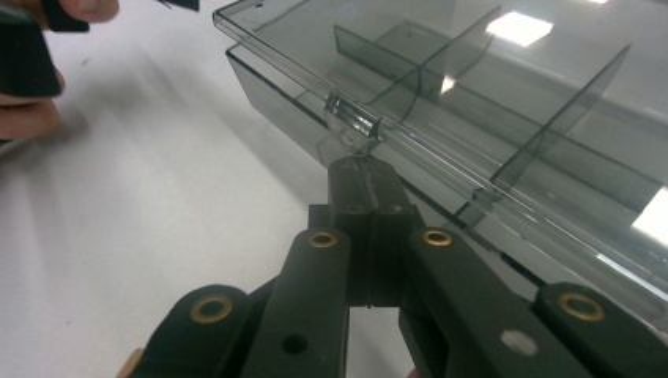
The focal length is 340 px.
How far is the surface at 150,287 from me, looking through this camera? [centimetres] Format: JSON
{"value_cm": 14.4}
The surface at 219,150 closer than the surface at 175,63? Format: JSON
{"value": true}
What depth would a depth sensor at the camera report for the surface at 572,181? [centimetres] Format: JSON
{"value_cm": 12.6}
checking depth order, the surface at 481,317 or the surface at 460,118 nearer the camera? Format: JSON
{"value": "surface at 481,317"}
